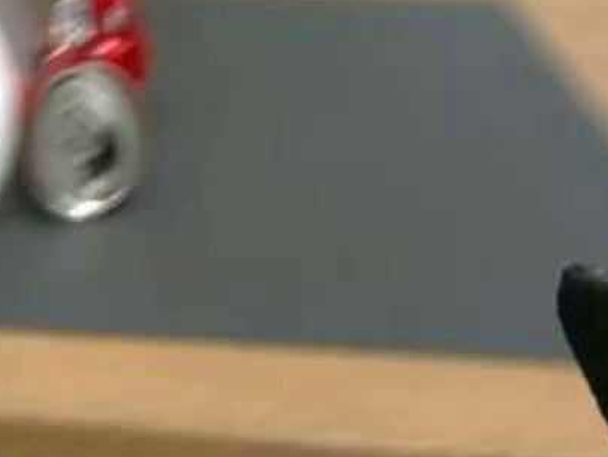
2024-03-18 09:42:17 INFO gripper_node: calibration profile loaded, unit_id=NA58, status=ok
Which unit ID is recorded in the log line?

NA58

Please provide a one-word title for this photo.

Can

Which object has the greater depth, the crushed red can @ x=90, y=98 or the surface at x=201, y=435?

The crushed red can @ x=90, y=98.

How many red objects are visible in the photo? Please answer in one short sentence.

There is one red object visible.

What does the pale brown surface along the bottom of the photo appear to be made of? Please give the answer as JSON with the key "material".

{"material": "wood"}

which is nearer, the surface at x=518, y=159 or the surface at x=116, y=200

The surface at x=116, y=200.

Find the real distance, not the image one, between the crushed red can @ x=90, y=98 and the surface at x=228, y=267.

0.082 m.

